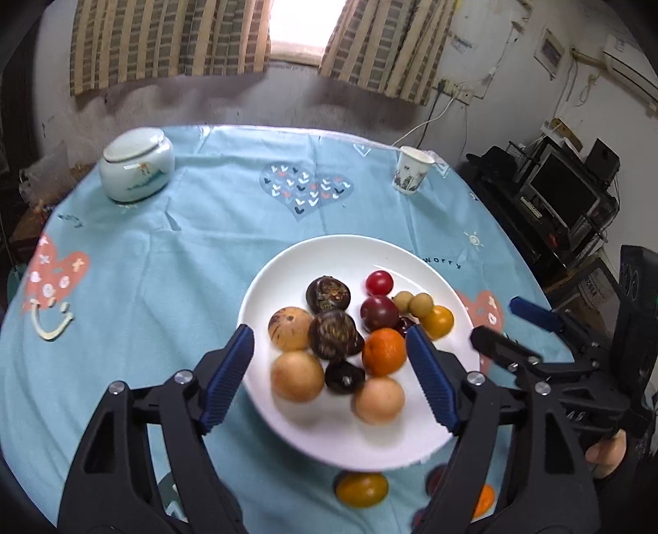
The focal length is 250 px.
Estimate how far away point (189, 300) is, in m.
0.234
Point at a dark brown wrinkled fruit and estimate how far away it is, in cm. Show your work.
Location: (325, 293)
Edges: (305, 296), (349, 291)
Span in the image = sqrt((349 - 305)^2 + (296 - 291)^2) = 44 px
Actual span: about 4.5 cm
Depth = focal length * actual span / span in the image = 250 * 4.5 / 44 = 25.6 cm
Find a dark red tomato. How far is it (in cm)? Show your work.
Location: (378, 282)
Edges: (365, 282), (393, 282)
Span in the image = 393 - 365 = 28 px
Actual span: about 3.1 cm
Depth = focal length * actual span / span in the image = 250 * 3.1 / 28 = 27.7 cm
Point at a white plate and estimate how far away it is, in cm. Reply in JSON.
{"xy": [323, 427], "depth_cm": 18.3}
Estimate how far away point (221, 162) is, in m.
0.405
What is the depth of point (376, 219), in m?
0.399
